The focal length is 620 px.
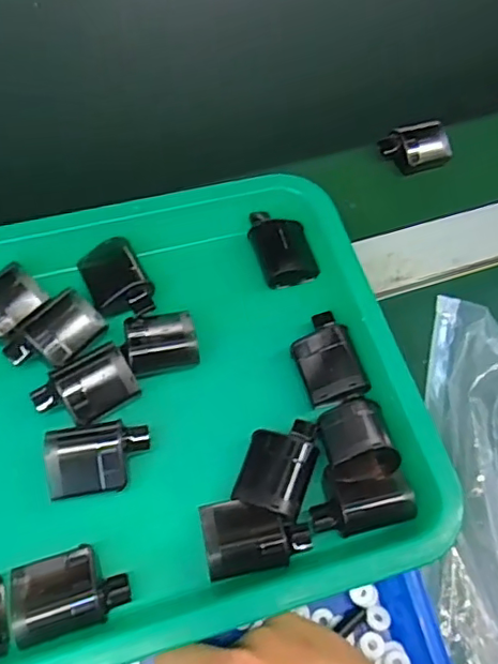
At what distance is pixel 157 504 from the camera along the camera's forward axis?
35.1 centimetres

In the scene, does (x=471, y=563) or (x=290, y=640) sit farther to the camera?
(x=471, y=563)

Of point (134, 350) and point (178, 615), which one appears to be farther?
point (134, 350)

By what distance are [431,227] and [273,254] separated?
0.911 ft

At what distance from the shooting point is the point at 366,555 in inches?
13.01

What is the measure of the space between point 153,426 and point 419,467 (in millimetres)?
155

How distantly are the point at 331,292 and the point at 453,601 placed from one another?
0.195 metres

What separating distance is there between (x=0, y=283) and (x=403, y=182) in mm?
327

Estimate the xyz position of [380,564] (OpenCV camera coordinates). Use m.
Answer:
(0.069, 0.122, 0.329)

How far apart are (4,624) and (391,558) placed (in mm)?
194

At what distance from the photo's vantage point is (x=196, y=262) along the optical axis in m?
0.423

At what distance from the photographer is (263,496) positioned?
33.2cm

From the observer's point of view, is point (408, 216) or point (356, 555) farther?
point (408, 216)

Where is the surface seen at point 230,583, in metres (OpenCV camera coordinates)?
(-0.009, 0.130, 0.323)

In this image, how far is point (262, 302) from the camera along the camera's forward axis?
40.8cm

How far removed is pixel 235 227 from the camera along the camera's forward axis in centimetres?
42.8

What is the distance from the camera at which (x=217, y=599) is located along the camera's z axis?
1.052ft

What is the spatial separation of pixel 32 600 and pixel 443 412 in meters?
0.247

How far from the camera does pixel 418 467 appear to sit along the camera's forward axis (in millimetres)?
340

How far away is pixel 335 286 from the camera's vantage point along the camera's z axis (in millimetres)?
395

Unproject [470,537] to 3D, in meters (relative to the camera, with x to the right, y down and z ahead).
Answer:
(0.128, 0.118, 0.360)

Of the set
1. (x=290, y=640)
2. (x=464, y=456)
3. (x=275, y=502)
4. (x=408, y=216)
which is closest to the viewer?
(x=290, y=640)

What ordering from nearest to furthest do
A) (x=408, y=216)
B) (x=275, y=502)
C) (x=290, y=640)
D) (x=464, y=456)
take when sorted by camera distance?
1. (x=290, y=640)
2. (x=275, y=502)
3. (x=464, y=456)
4. (x=408, y=216)
